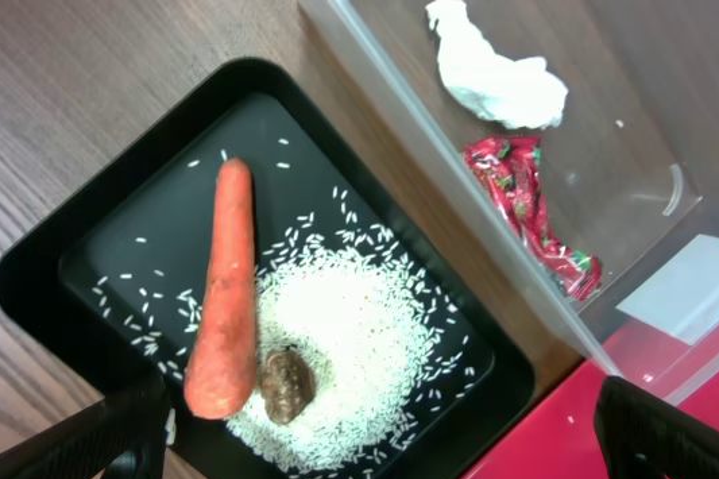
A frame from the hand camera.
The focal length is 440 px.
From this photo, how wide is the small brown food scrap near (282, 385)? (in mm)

Best guess: 32 mm.

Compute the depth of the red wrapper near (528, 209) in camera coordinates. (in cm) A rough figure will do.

It's about 30 cm away.

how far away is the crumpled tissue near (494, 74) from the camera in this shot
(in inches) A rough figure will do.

10 in.

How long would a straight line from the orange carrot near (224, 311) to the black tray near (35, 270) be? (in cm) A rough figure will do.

About 11 cm apart.

